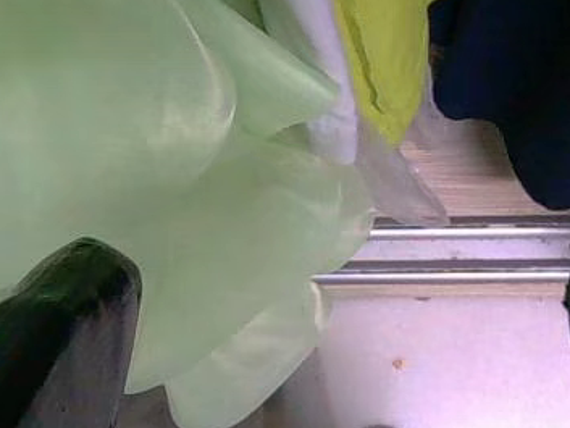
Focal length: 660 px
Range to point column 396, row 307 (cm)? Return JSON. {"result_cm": 63.9}
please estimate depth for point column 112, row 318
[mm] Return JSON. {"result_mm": 88}
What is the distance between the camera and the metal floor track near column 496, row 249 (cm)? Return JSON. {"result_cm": 56.7}
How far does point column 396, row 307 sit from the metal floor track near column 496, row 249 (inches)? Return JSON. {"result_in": 4.8}
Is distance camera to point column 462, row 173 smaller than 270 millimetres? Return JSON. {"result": false}
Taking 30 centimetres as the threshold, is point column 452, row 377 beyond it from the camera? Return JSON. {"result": true}
